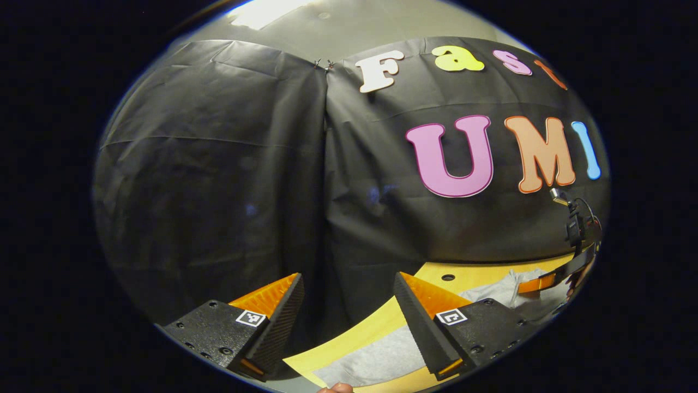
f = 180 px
Estimate how far from the lens the spot at pixel [395, 268] is.
0.695 meters
Compare the spot at pixel [337, 138] with the spot at pixel [448, 299]: which one is closer to the camera?
The spot at pixel [448, 299]
For this photo, is the spot at pixel [400, 317] or the spot at pixel [485, 169] closer to the camera?
The spot at pixel [400, 317]
At what distance from the camera does the spot at pixel [252, 89] appear?
0.441 meters
Camera distance of the spot at pixel [417, 171]?
0.635 meters
Taking depth into account, what's the distance between the spot at pixel [448, 299] and the spot at pixel [252, 89]?
0.757 meters
